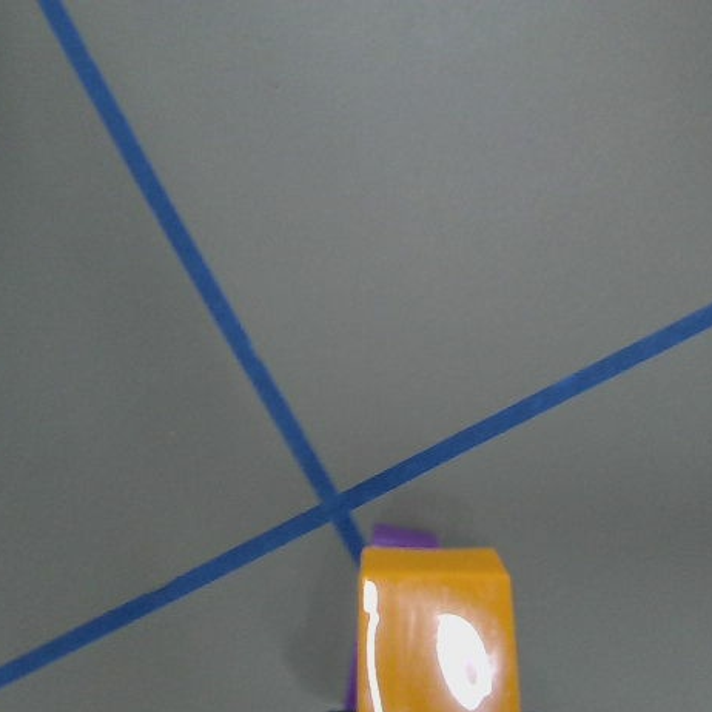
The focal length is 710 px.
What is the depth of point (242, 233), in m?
0.336
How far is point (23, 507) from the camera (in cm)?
35.0
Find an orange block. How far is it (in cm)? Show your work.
Position in the image: (438, 658)
Edge pixels: (359, 643), (515, 643)
Span in the image = 515 - 359 = 156 px
Physical span: about 3.1 cm
Distance from the camera = focal length * physical span / span in the image = 710 * 3.1 / 156 = 14.1 cm
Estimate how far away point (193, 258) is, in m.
0.337
